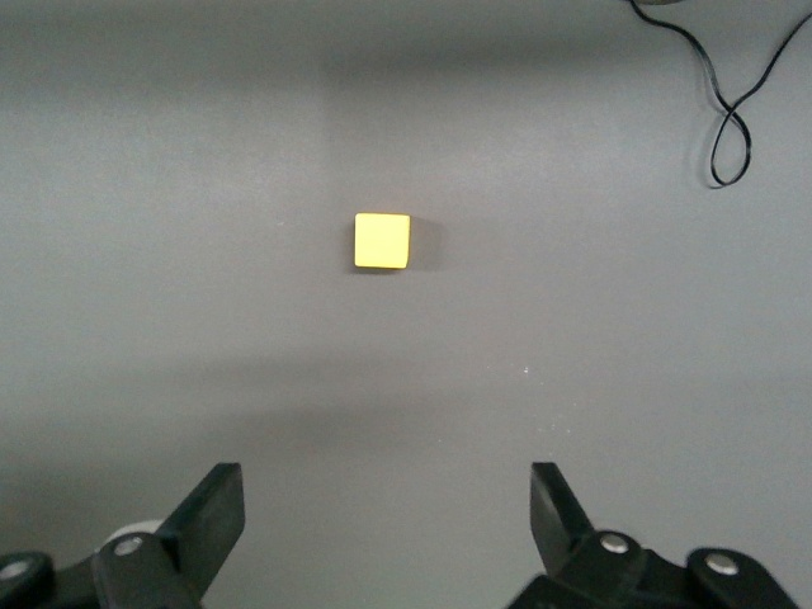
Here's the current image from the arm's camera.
Question: How wide does the hand have to open to take the block? A rough figure will do.
Answer: approx. 5 centimeters

Question: Find the depth of the block. A rough figure will do.
Answer: approx. 47 centimeters

